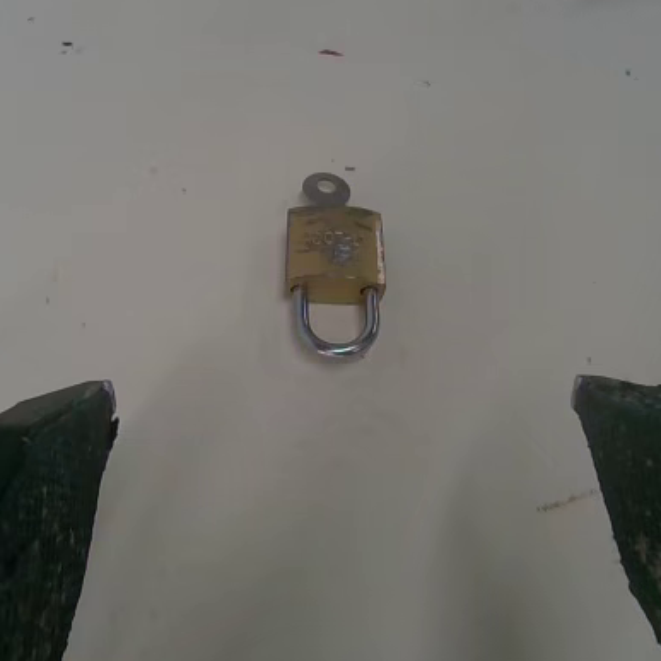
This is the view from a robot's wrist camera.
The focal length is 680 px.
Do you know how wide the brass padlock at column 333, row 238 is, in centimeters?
2 cm wide.
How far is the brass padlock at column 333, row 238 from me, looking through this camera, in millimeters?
About 162 mm from the camera.
